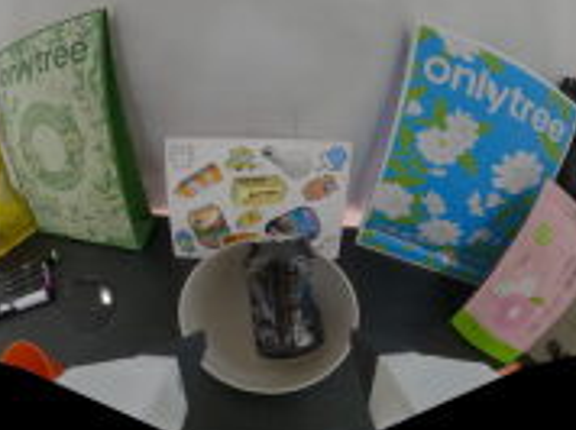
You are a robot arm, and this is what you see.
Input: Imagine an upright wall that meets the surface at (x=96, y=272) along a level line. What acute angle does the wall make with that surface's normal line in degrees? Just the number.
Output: 0
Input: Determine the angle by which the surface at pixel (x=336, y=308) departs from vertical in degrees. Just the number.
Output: 19
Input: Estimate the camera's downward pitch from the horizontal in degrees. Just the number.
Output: 44
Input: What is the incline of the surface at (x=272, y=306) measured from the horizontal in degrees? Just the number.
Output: 50
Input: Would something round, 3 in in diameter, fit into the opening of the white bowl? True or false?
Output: True.
